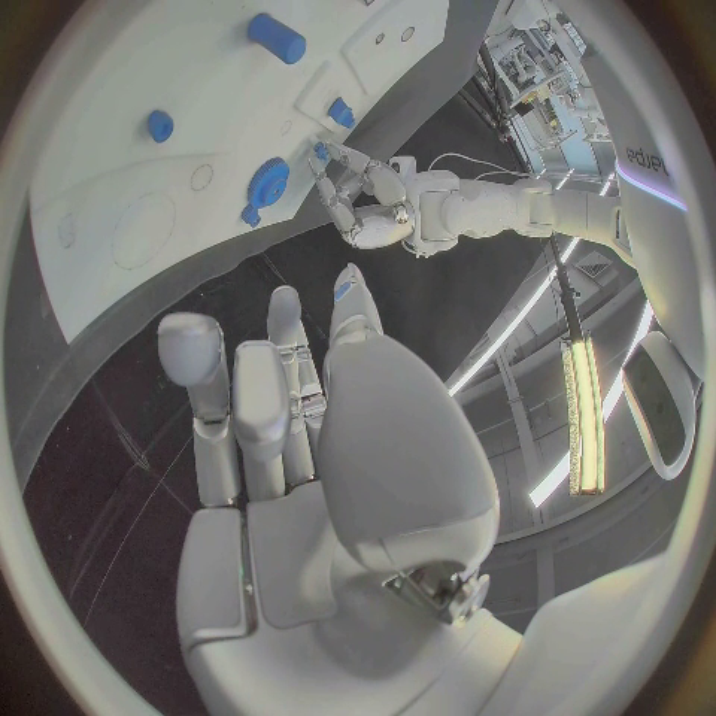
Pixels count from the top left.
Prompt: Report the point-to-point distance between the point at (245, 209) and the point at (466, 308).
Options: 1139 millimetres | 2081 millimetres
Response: 1139 millimetres

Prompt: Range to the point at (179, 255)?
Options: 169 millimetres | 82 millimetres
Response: 169 millimetres

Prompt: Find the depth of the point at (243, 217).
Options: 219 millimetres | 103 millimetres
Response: 219 millimetres

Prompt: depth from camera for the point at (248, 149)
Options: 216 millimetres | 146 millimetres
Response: 146 millimetres

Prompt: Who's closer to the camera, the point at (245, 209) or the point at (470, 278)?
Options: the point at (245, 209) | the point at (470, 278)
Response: the point at (245, 209)

